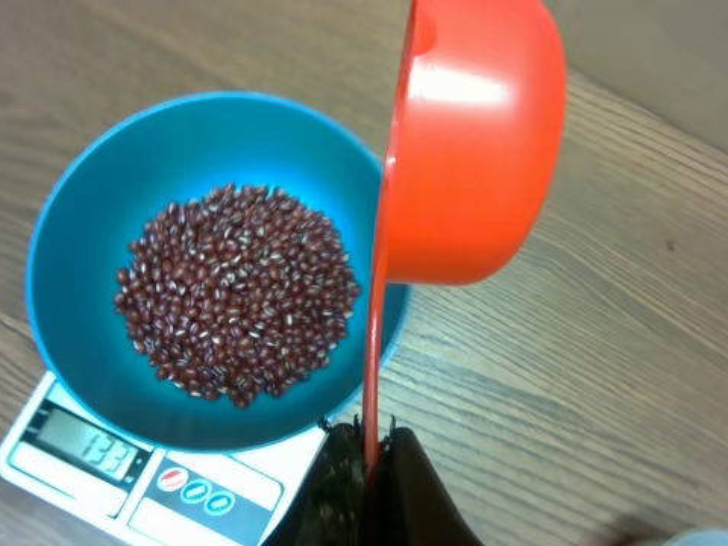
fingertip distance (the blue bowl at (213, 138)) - 8.5 inches
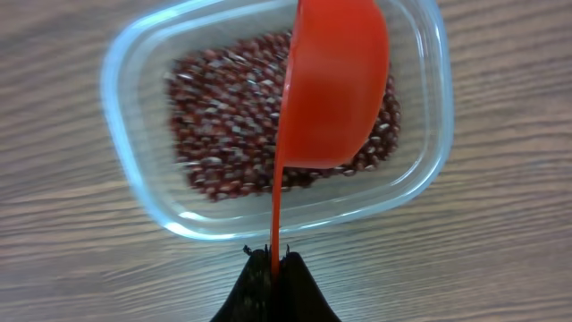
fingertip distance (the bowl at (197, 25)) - 6.7 inches
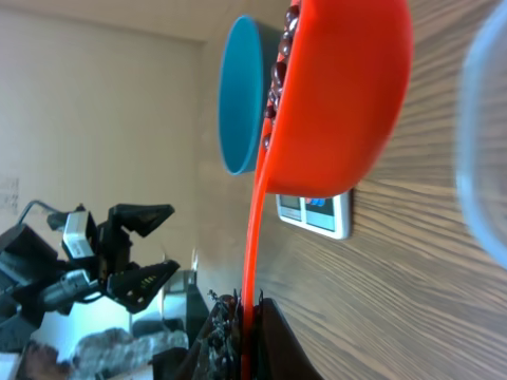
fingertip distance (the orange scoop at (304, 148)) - 1.9 inches
